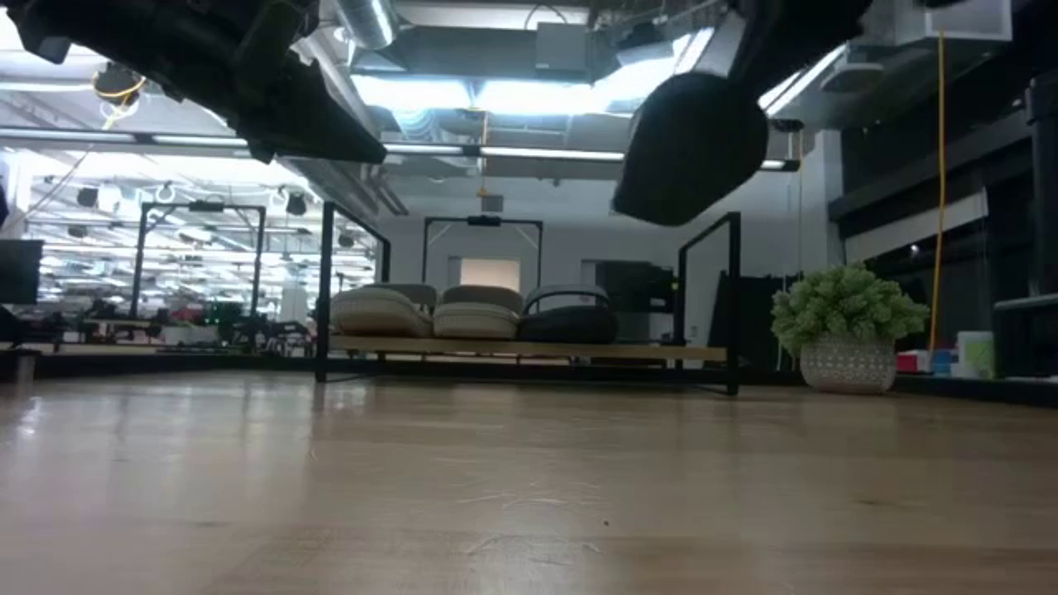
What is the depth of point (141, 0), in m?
0.327
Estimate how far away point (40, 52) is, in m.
0.325
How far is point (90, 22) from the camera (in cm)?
32.3
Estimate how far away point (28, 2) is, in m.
0.342
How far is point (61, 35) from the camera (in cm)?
33.7
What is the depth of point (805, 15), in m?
0.316
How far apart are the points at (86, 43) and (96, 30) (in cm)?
1.8
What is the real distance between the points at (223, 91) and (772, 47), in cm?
34.6
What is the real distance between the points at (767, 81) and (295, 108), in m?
0.302
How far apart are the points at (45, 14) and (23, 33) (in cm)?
1.7
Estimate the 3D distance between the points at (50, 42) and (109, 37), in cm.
3.6
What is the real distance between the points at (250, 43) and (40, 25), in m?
0.143
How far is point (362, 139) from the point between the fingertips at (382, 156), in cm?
2.0
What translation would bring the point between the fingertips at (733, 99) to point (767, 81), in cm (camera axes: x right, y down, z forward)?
1.7, -0.7, -1.2
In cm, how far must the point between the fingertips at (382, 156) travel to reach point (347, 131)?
3.2
